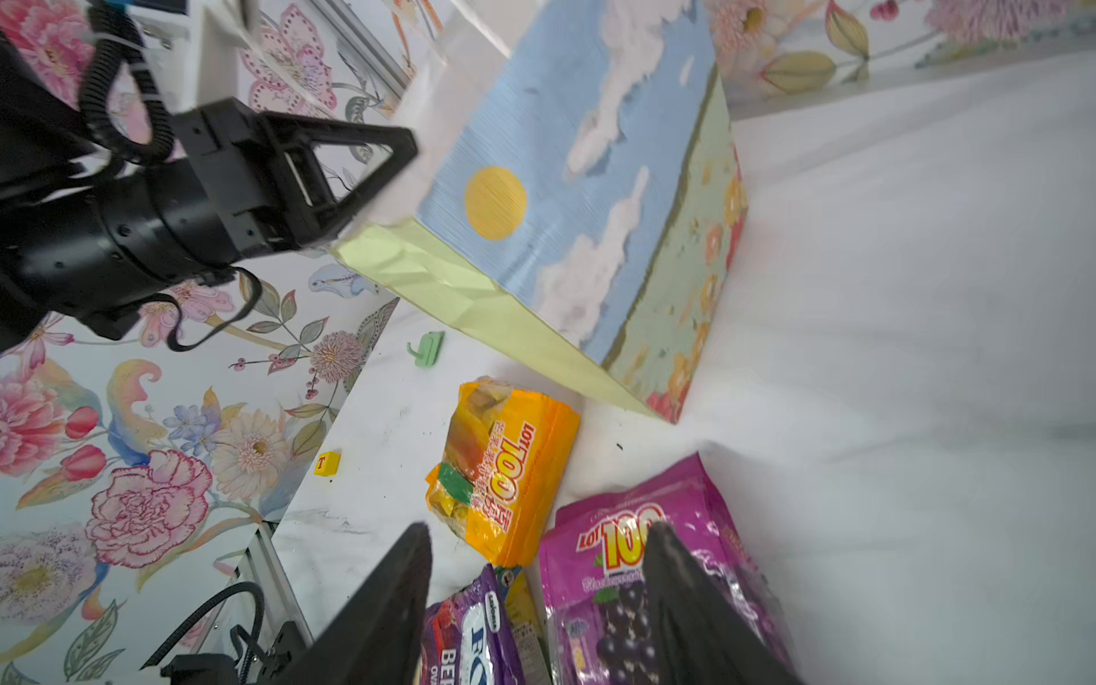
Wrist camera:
**Let's figure out how wide the orange-yellow packet located at <496, 476> is.**
0.106 meters

**Not the pixel distance, the real one: how far is the yellow cube located at <329, 460> from the orange-yellow packet located at <496, 476>?**
0.395 meters

**How far is it from the purple-red packet located at <591, 550> over to the purple grape packet located at <470, 650>?**
0.120 meters

